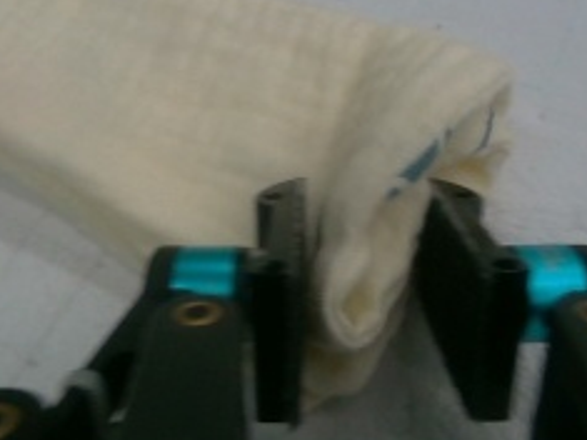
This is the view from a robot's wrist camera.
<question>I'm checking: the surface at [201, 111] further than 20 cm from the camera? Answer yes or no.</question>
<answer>No</answer>
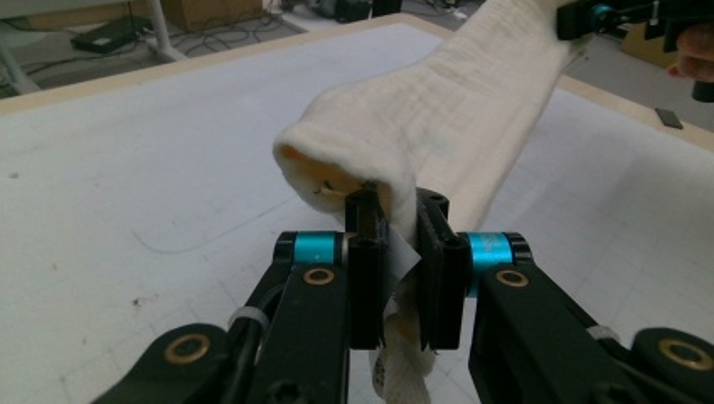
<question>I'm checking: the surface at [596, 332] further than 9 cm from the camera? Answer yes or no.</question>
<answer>No</answer>
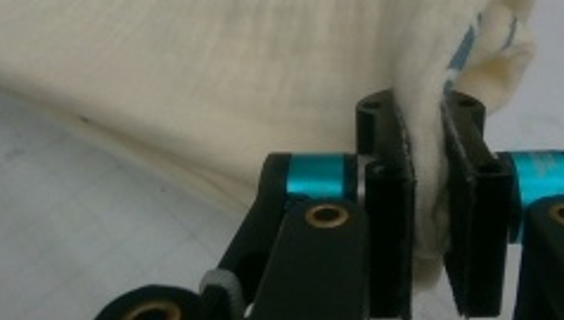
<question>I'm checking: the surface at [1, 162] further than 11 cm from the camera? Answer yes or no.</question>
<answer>Yes</answer>
